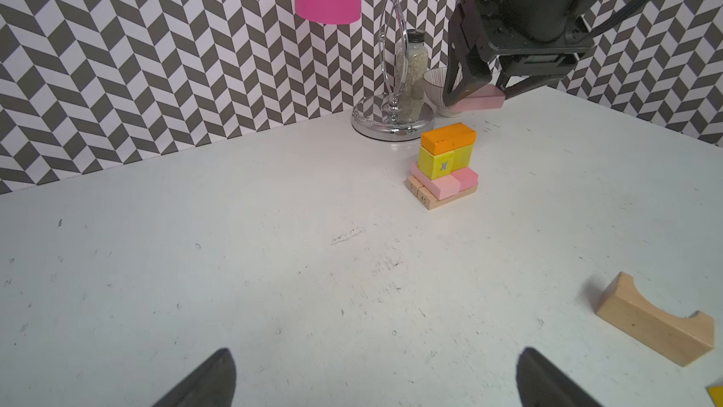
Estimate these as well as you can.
**Question:** If the chrome stand at <380, 122> is the reference, is the small tan wood block at <682, 337> closer to the camera or farther away?
**Answer:** closer

**Question:** Keeping the chrome stand at <380, 122> where it is, which way must the small tan wood block at <682, 337> be moved to reach it, right or left?
**Answer:** left

**Question:** Horizontally, relative to the small tan wood block at <682, 337>, is the block tower left or right in the picture?
**Answer:** left

**Question:** When the small tan wood block at <682, 337> is moved over to the block tower, does it end up farther from the camera or closer to it?
**Answer:** farther

**Question:** Regarding the picture, is the small tan wood block at <682, 337> down or up from the chrome stand at <380, 122>?
**Answer:** down

